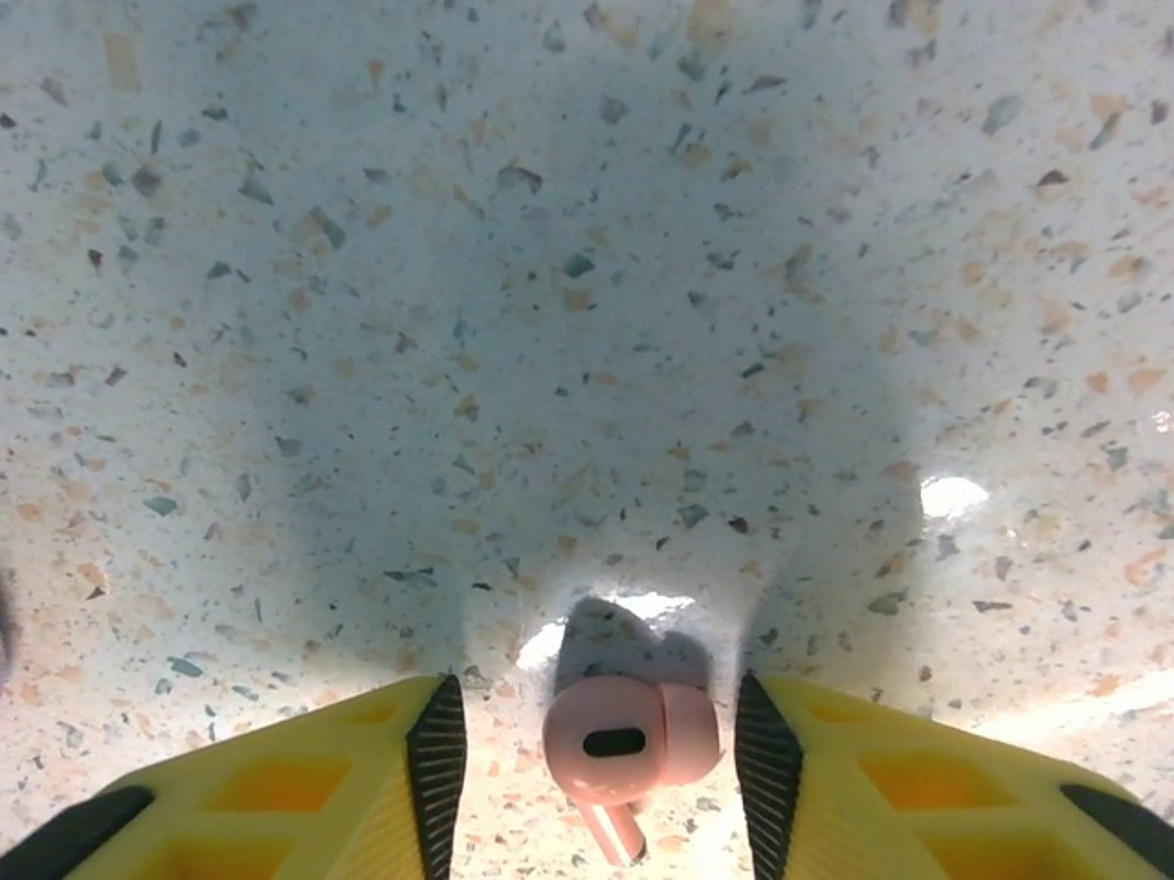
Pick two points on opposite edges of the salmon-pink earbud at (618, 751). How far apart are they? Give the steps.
Actual size: about 1.9 cm
Edge pixels: (576, 805), (672, 685)
Size in the image = sqrt((672 - 576)^2 + (805 - 685)^2) = 154 px
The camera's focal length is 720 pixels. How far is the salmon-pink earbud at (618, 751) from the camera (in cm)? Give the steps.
Distance from the camera = focal length * actual size / size in the image = 720 * 1.9 / 154 = 8.9 cm
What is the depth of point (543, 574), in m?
0.091
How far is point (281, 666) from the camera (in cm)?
10.1
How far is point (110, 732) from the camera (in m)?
0.110
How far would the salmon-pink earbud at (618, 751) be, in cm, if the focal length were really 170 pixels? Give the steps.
Distance from the camera = focal length * actual size / size in the image = 170 * 1.9 / 154 = 2.1 cm
